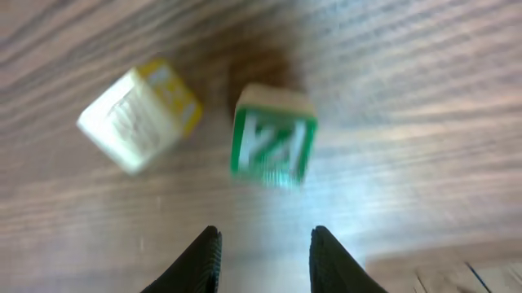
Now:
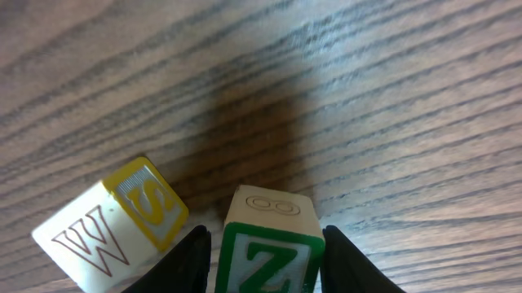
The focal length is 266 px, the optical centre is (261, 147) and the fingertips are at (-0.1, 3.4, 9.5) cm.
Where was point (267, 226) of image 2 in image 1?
[272, 106]
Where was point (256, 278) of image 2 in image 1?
[263, 148]
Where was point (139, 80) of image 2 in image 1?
out of view
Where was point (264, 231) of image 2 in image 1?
[269, 110]
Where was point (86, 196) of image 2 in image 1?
[123, 80]
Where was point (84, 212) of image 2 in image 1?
[123, 94]
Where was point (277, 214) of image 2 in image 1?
[279, 100]
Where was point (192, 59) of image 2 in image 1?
out of view
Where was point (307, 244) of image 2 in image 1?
[303, 121]
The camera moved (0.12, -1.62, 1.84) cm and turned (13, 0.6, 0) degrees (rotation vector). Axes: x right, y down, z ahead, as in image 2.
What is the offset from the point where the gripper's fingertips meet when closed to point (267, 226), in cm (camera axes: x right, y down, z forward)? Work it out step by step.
Same point in image 1: (272, 106)
Lens distortion: small
Without the rotation = (272, 106) rotated by (-13, -0.6, 0) degrees = (269, 167)
Disparity in y = 167 - 226 = -59 px
Pixels from centre = 167 - 147 = 20 px
Depth = (focal length * move down - pixels from centre * move ahead) / disparity = (266 * (-1.62) - 20 * 1.84) / (-59) = (-430.92 - 36.8) / (-59) = -467.72 / (-59) = 7.9 cm
Right of the camera = (x - centre x) * depth / focal length = (267 - 261) * 7.9 / 266 = 0.2 cm
Down from the camera = (y - centre y) * depth / focal length = (226 - 147) * 7.9 / 266 = 2.3 cm
Offset = (right, down, depth) - fingertips = (0.2, 2.3, 7.9) - (-0.1, 3.4, 9.5) = (0.3, -1.1, -1.6) cm
Would the fingertips close on that exact spot? maybe
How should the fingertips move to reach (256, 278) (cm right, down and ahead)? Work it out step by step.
Same point in image 1: (263, 148)
Lens distortion: small
Without the rotation = (263, 148) rotated by (-13, -0.6, 0) degrees = (260, 209)
Disparity in y = 209 - 278 = -69 px
Pixels from centre = 209 - 147 = 62 px
Depth = (focal length * move down - pixels from centre * move ahead) / disparity = (266 * (-1.62) - 62 * 1.84) / (-69) = (-430.92 - 114.08) / (-69) = -545 / (-69) = 7.9 cm
Right of the camera = (x - centre x) * depth / focal length = (256 - 261) * 7.9 / 266 = -0.1 cm
Down from the camera = (y - centre y) * depth / focal length = (278 - 147) * 7.9 / 266 = 3.9 cm
Offset = (right, down, depth) - fingertips = (-0.1, 3.9, 7.9) - (-0.1, 3.4, 9.5) = (0.0, 0.5, -1.6) cm
Would the fingertips close on that exact spot? yes
